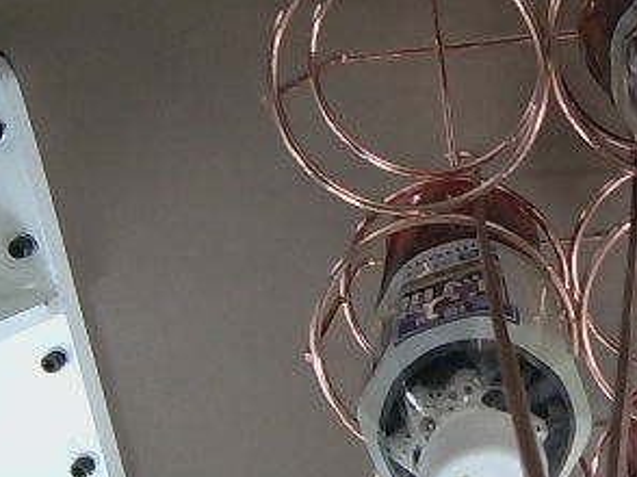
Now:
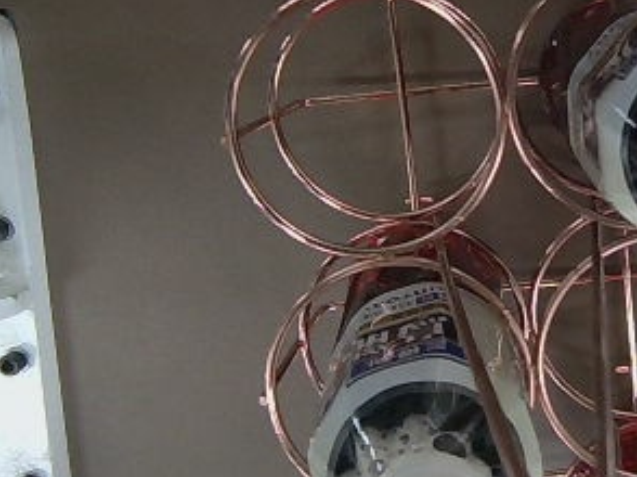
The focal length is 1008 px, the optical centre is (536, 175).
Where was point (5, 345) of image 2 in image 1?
[45, 346]
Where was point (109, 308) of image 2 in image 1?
[131, 304]
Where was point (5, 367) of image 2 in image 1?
[47, 365]
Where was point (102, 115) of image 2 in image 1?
[100, 134]
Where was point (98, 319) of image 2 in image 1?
[123, 315]
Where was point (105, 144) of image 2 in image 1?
[106, 159]
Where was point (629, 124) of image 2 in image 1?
moved
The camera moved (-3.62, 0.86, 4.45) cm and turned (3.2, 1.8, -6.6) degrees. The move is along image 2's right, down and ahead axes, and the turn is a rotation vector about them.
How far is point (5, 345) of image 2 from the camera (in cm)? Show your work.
Match in image 1: (45, 346)
Lens distortion: small
Without the rotation = (45, 346) rotated by (-3.2, -1.8, 6.6) degrees = (-20, 346)
Parallax in x = -20 - 5 = -25 px
Pixels from centre = -20 - 536 = -556 px
Depth = (focal length * move right - pixels from centre * move ahead) / parallax = (1008 * (-3.62) - (-556) * 4.45) / (-25) = (-3648.96 - (-2474.2)) / (-25) = -1174.76 / (-25) = 47.0 cm
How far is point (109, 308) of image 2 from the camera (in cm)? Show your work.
Match in image 1: (131, 304)
Lens distortion: small
Without the rotation = (131, 304) rotated by (-3.2, -1.8, 6.6) degrees = (75, 313)
Parallax in x = 75 - 109 = -34 px
Pixels from centre = 75 - 536 = -461 px
Depth = (focal length * move right - pixels from centre * move ahead) / parallax = (1008 * (-3.62) - (-461) * 4.45) / (-34) = (-3648.96 - (-2051.45)) / (-34) = -1597.51 / (-34) = 47.0 cm
